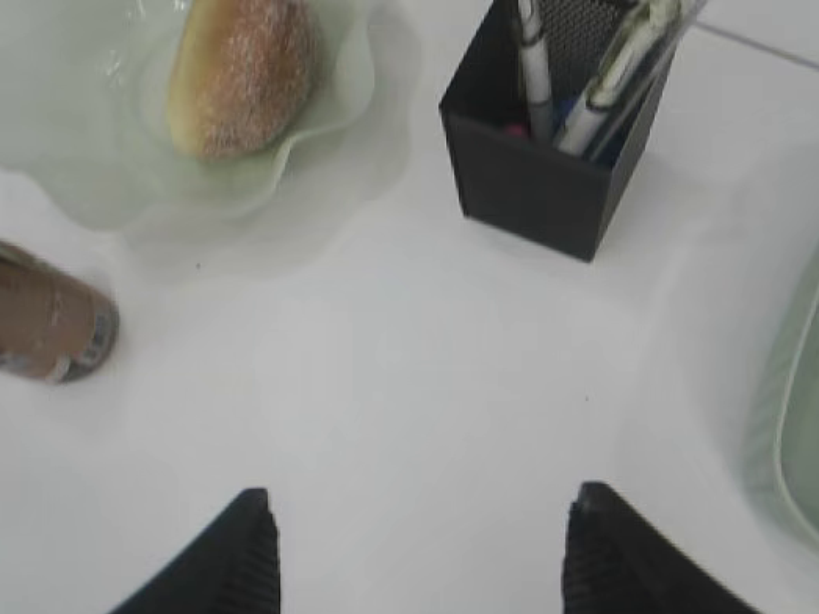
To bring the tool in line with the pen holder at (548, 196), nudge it right.
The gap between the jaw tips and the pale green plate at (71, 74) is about 41 cm.
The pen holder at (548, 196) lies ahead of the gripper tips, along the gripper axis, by 22 cm.
